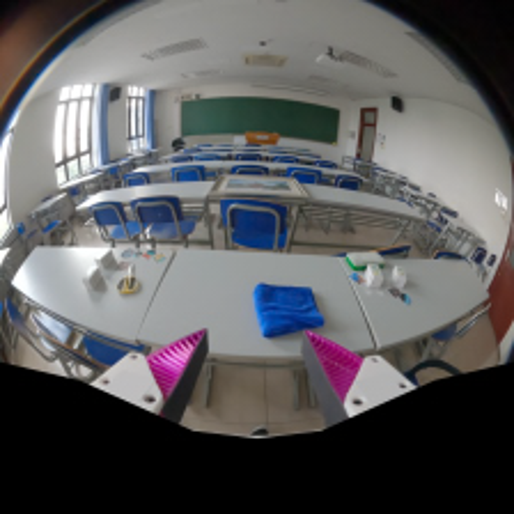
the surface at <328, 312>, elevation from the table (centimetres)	0.0
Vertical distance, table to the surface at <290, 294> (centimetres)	2.3
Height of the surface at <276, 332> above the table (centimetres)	1.8
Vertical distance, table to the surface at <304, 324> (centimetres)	2.7
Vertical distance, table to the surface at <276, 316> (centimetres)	3.8
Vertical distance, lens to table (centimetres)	41.8
